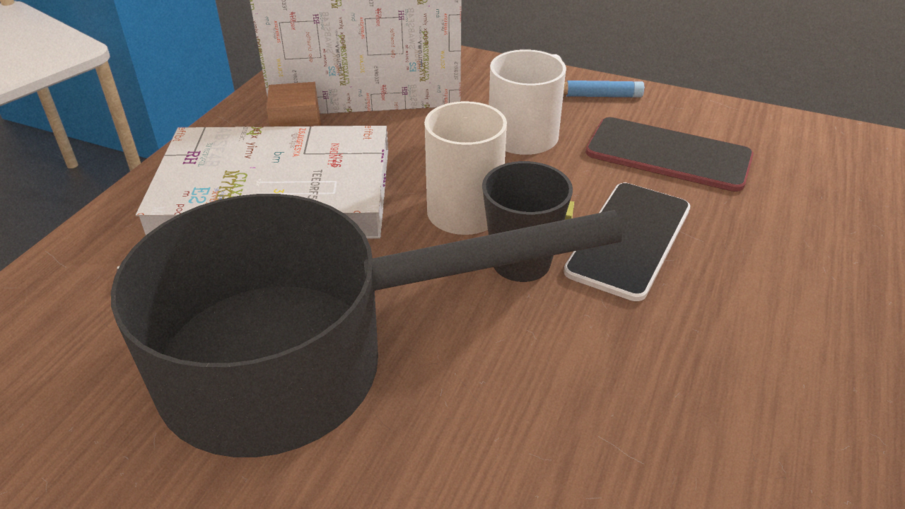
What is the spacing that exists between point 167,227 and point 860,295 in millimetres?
548

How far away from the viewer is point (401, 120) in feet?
2.71

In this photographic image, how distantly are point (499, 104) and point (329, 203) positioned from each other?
0.680 feet

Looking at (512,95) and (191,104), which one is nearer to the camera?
(512,95)

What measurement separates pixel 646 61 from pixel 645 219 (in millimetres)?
2025

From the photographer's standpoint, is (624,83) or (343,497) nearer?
(343,497)

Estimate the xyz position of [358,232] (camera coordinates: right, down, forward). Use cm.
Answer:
(-6.6, -1.6, 53.2)

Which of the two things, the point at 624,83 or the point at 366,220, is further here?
the point at 624,83

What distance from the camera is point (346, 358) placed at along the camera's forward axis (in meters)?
0.49

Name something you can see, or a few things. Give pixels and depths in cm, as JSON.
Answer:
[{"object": "phone", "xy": [671, 153], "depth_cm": 76.3}, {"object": "mug", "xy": [528, 101], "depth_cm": 73.6}]

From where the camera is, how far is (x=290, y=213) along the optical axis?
573 millimetres

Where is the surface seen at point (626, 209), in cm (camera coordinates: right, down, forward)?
(16.0, -4.1, 69.4)

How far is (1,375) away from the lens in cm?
55.6

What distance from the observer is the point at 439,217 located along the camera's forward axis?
0.68m

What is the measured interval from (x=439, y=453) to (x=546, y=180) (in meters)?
0.24

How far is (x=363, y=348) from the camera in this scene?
0.51m

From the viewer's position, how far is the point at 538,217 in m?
0.57

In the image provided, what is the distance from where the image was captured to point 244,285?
613mm
